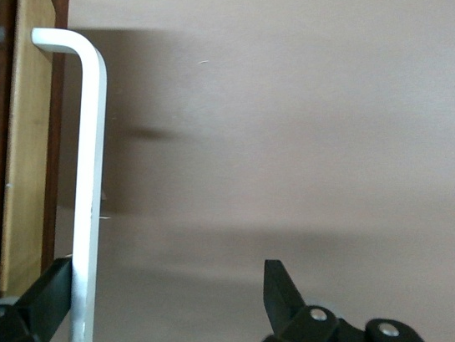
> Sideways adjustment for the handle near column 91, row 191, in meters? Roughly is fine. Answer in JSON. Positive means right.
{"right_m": -0.03}
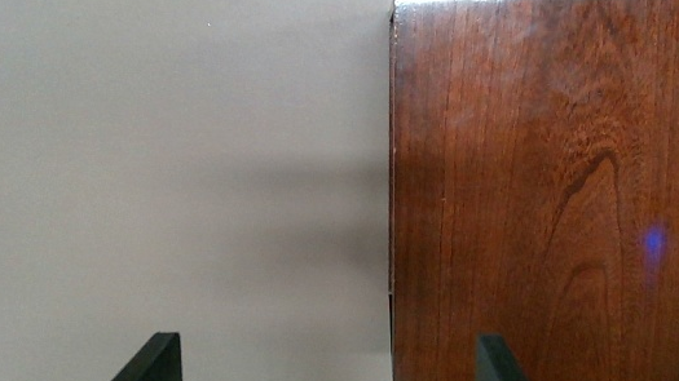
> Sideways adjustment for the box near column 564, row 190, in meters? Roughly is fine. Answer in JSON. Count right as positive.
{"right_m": 0.16}
